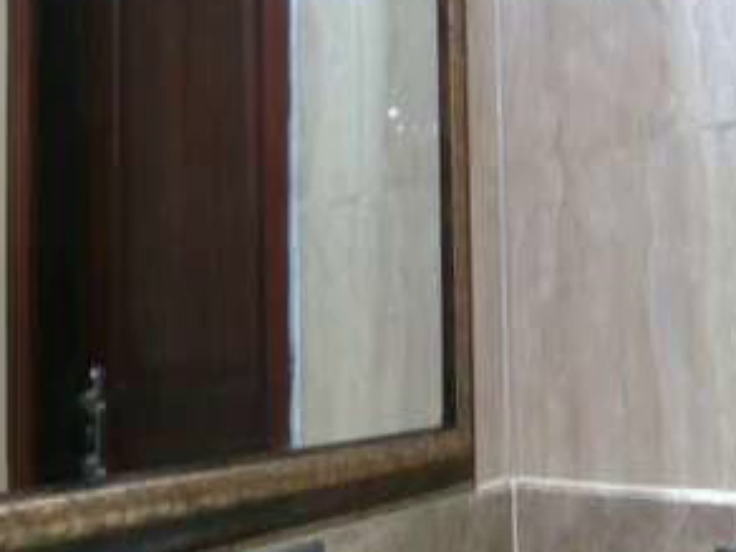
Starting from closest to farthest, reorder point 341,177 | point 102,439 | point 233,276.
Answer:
point 341,177 < point 233,276 < point 102,439

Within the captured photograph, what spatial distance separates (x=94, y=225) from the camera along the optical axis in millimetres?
1705

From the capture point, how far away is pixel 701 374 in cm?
80.3

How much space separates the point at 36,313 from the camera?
5.358ft

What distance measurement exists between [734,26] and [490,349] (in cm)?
37.5

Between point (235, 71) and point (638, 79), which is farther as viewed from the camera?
point (235, 71)

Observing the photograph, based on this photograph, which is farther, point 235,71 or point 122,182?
point 122,182

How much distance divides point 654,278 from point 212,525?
0.493m

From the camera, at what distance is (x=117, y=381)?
1625 millimetres

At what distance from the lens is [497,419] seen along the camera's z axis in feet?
3.089

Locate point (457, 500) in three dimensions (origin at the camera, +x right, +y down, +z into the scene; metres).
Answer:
(0.096, 0.176, 0.853)

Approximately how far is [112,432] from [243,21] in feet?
2.109

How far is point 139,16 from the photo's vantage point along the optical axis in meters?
1.640

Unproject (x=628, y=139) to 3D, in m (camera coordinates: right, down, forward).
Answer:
(0.290, -0.114, 0.877)

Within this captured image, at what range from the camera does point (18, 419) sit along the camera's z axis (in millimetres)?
1623

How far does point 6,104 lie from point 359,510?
1.252m

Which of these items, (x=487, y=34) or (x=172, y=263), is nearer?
(x=487, y=34)

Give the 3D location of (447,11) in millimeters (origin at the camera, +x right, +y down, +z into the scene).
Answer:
(89, -216, 885)

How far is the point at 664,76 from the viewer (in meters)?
0.855

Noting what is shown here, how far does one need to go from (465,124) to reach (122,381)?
0.968m

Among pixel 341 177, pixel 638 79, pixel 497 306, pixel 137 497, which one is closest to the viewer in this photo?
pixel 137 497

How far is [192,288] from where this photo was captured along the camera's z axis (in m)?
1.483

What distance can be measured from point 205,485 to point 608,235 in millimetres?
493
